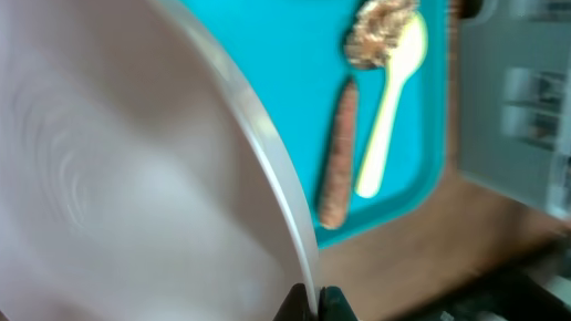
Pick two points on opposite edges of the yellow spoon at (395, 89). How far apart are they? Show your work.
Real span ~ 15.5 cm
Edges: (359, 195), (421, 16)
Span in pixels = sqrt((421 - 359)**2 + (195 - 16)**2) = 189 px
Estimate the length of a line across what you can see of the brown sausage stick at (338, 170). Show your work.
Real span ~ 12.2 cm
Edges: (330, 229), (352, 78)
Span in pixels = sqrt((352 - 330)**2 + (229 - 78)**2) = 153 px
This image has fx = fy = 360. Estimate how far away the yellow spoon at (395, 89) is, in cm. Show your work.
Distance from the camera = focal length * real span / span in pixels = 360 * 15.5 / 189 = 29.5 cm
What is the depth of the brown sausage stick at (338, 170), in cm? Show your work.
Distance from the camera = focal length * real span / span in pixels = 360 * 12.2 / 153 = 28.7 cm
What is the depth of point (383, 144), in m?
0.316
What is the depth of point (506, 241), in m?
0.479
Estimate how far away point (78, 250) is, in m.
0.139
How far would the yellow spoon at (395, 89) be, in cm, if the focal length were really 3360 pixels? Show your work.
Distance from the camera = focal length * real span / span in pixels = 3360 * 15.5 / 189 = 275.6 cm
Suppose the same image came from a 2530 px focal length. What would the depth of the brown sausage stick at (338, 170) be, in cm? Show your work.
Distance from the camera = focal length * real span / span in pixels = 2530 * 12.2 / 153 = 201.7 cm
